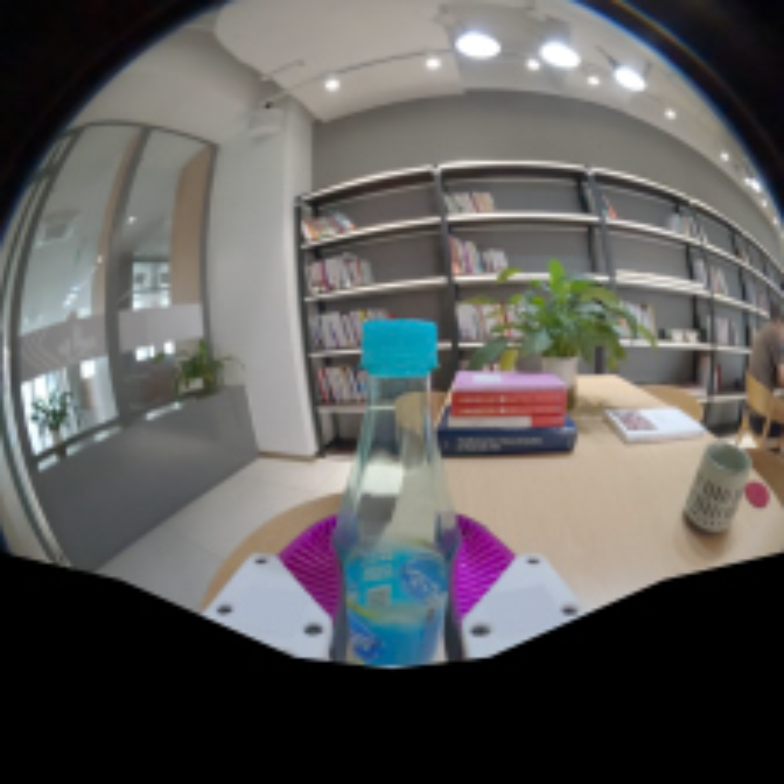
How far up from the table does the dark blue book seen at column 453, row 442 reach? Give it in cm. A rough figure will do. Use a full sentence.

The dark blue book seen at column 453, row 442 stands 4 centimetres high.

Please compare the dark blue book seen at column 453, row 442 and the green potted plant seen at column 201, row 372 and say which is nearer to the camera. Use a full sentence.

Between the dark blue book seen at column 453, row 442 and the green potted plant seen at column 201, row 372, the one closer to the camera is the dark blue book.

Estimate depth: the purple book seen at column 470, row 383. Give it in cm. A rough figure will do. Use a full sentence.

The range from the camera to the purple book seen at column 470, row 383 is 54 centimetres.

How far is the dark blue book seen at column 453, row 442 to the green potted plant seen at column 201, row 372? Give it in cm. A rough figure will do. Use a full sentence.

The 3D distance between the dark blue book seen at column 453, row 442 and the green potted plant seen at column 201, row 372 comes to 222 centimetres.

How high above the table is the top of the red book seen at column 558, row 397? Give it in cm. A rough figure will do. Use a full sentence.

Measured up from the table, the highest point of the red book seen at column 558, row 397 is at 10 centimetres.

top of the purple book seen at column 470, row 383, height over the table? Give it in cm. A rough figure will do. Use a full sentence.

Measured up from the table, the highest point of the purple book seen at column 470, row 383 is at 12 centimetres.

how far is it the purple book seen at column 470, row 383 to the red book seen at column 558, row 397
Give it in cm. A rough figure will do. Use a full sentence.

Measured point to point, the purple book seen at column 470, row 383 and the red book seen at column 558, row 397 are 16 centimetres apart.

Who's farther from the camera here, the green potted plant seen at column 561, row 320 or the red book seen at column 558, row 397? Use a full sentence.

Ranking the green potted plant seen at column 561, row 320 and the red book seen at column 558, row 397 by depth, the farther comes out as the green potted plant.

